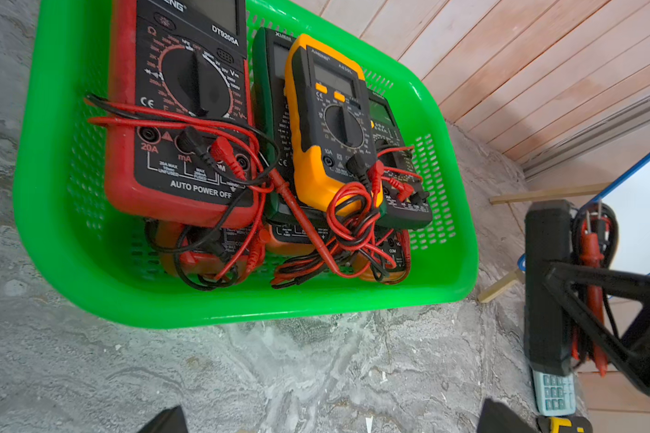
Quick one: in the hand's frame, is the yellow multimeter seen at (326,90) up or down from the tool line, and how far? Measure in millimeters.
up 76 mm

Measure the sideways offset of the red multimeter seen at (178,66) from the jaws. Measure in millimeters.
left 93 mm

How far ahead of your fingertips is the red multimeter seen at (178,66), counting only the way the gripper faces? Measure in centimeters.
around 15.1 cm

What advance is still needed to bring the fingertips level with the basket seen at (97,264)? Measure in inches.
around 3.0 in

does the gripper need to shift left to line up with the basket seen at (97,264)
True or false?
true

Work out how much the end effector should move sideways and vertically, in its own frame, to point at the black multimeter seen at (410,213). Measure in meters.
right 0.074 m / down 0.025 m

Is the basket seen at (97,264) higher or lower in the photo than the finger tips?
higher

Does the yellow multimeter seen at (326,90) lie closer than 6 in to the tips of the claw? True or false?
false

